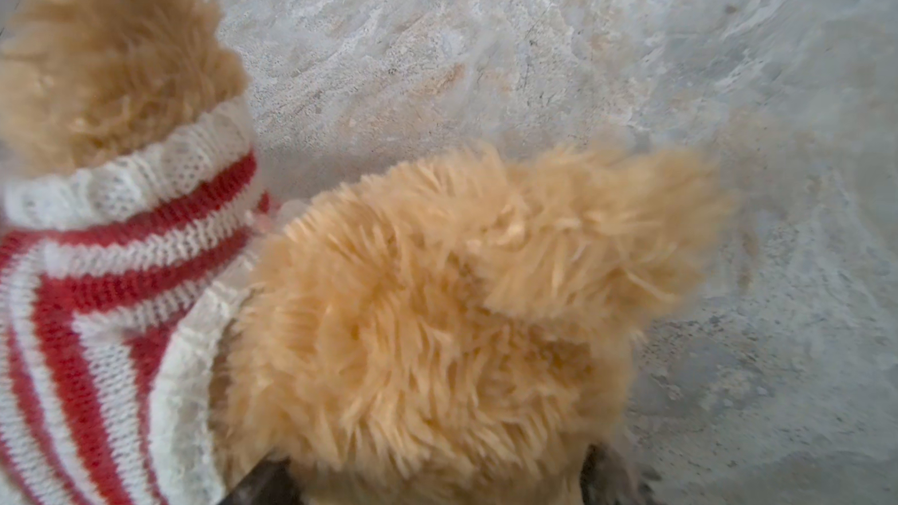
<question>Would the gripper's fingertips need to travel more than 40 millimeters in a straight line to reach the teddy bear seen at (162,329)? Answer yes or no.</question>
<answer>yes</answer>
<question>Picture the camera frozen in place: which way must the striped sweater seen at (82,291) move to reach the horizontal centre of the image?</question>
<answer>right</answer>
